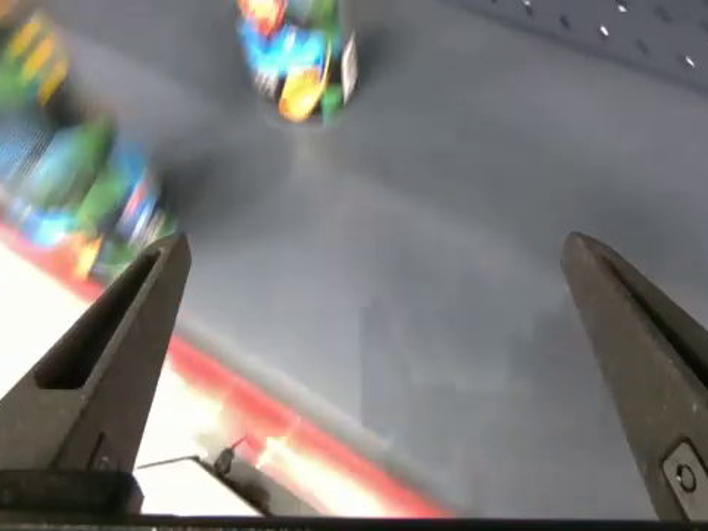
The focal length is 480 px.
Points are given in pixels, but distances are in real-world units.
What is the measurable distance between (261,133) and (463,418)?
21.1cm

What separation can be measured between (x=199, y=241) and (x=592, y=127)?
249 millimetres

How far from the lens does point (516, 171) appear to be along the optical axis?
0.29m

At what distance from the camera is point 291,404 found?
0.795 feet

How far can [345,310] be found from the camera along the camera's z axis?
10.31 inches

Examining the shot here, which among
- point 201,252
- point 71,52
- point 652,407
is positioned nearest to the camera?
point 652,407

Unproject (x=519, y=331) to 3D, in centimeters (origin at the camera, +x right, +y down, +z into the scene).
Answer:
(8.5, 3.4, 25.4)

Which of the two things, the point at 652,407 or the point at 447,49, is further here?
the point at 447,49

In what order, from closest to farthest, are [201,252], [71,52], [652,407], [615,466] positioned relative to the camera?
[652,407]
[615,466]
[201,252]
[71,52]

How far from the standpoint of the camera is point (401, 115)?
1.035ft

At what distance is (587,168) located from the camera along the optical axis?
0.29 metres

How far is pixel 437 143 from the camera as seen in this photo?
1.002 ft

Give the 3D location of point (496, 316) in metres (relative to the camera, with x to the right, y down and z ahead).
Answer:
(0.074, 0.027, 0.258)

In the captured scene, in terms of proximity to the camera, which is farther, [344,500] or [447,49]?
[447,49]

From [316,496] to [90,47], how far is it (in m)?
0.35

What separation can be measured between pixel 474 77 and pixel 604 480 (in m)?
0.25

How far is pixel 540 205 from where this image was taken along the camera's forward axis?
0.932ft

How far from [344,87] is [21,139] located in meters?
0.18

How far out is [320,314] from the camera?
0.26m

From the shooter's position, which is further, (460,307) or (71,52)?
(71,52)

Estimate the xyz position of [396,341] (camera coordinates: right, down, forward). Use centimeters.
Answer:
(2.2, 4.0, 25.4)

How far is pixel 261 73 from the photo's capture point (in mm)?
282

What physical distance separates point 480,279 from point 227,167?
168 mm
